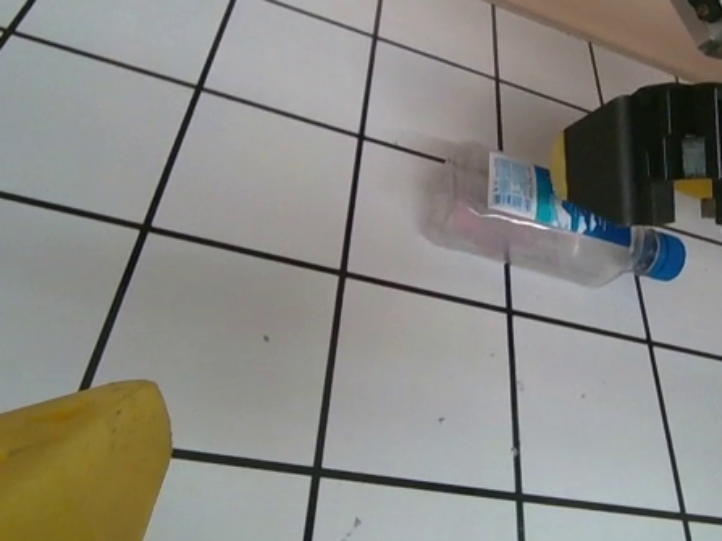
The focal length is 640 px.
If the robot was trying to centre the blue-capped bottle located at [496, 209], did its aim overshoot to the left? -> yes
Which direction, right or left in the image, do you nudge the blue-capped bottle located at [496, 209] to move it farther from the blue cap located at [669, 265]? -> left
